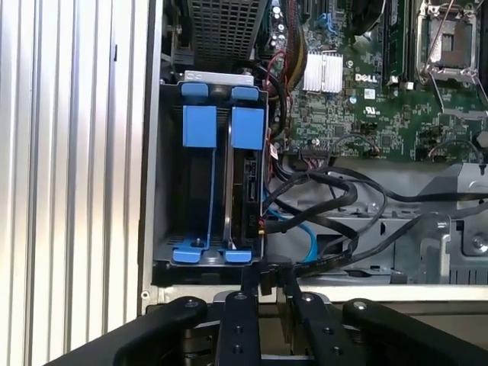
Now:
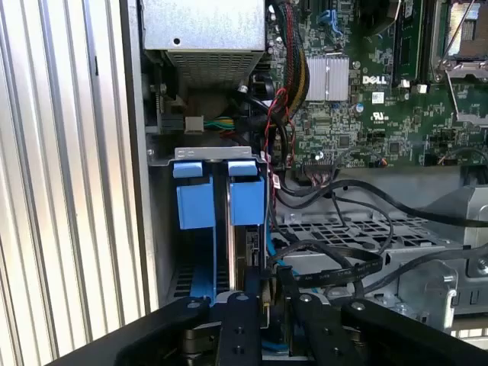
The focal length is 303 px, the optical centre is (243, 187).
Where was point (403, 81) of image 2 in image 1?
[392, 77]
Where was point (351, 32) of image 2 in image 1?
[344, 36]
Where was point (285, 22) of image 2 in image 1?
[287, 4]
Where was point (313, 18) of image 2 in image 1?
[311, 22]
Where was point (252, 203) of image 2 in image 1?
[251, 128]
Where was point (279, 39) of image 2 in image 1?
[281, 36]
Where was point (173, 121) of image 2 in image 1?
[185, 57]
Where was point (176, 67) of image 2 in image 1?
[191, 18]
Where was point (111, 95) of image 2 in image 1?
[126, 74]
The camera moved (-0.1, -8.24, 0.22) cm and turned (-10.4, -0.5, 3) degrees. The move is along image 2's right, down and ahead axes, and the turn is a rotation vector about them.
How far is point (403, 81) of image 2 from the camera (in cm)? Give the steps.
Match in image 1: (392, 77)
Lens distortion: small
Without the rotation = (392, 77) rotated by (10.4, 0.5, -3) degrees = (401, 0)
Disparity in y = 0 - 81 = -81 px
Pixels from centre = 0 - 187 = -187 px
Depth = (focal length × move down - pixels from centre × move ahead) / disparity = (303 × (-8.24) - (-187) × 0.22) / (-81) = (-2496.72 - (-41.14)) / (-81) = -2455.58 / (-81) = 30.3 cm
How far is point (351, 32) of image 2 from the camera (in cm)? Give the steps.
Match in image 1: (344, 36)
Lens distortion: small
Without the rotation = (344, 36) rotated by (10.4, 0.5, -3) degrees = (349, -47)
Disparity in y = -47 - 32 = -79 px
Pixels from centre = -47 - 187 = -234 px
Depth = (focal length × move down - pixels from centre × move ahead) / disparity = (303 × (-8.24) - (-234) × 0.22) / (-79) = (-2496.72 - (-51.48)) / (-79) = -2445.24 / (-79) = 31.0 cm
